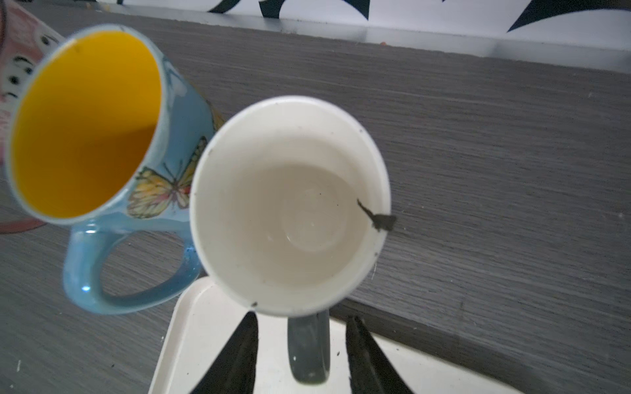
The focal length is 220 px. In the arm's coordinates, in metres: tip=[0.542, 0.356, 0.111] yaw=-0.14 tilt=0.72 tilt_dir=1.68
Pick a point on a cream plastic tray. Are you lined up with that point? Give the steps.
Cream plastic tray: pixel (207, 317)
Where the gripper would land if it went straight down: (327, 293)
Offset right in the image ≈ -0.098 m
Offset up in the image ≈ -0.020 m
Image right, in the arm's axes = (cos(yaw), sin(yaw)) = (cos(-0.14), sin(-0.14)) = (0.990, -0.140)
Image up, in the arm's axes = (-sin(yaw), cos(yaw)) = (0.140, 0.990)
Move = offset right · image right + offset up · image up = -0.098 · (0.990, -0.140) + (-0.020) · (0.140, 0.990) = (-0.100, -0.006) m
New position = tip + move = (0.542, 0.356) + (-0.100, -0.006) = (0.442, 0.350) m
Distance to move = √((-0.100)² + (-0.006)²) = 0.100 m
Lined up (within 0.02 m)? 0.100 ≥ 0.02, so no
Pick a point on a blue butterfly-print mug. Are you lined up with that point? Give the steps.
Blue butterfly-print mug: pixel (112, 127)
Where the gripper would land if it went straight down: (327, 293)
Offset right in the image ≈ -0.105 m
Offset up in the image ≈ 0.090 m
Image right, in the arm's axes = (cos(yaw), sin(yaw)) = (cos(-0.14), sin(-0.14)) = (0.990, -0.140)
Image up, in the arm's axes = (-sin(yaw), cos(yaw)) = (0.140, 0.990)
Move = offset right · image right + offset up · image up = -0.105 · (0.990, -0.140) + 0.090 · (0.140, 0.990) = (-0.091, 0.104) m
New position = tip + move = (0.542, 0.356) + (-0.091, 0.104) = (0.451, 0.460) m
Distance to move = √((-0.091)² + 0.104²) = 0.138 m
Lined up (within 0.02 m)? 0.138 ≥ 0.02, so no
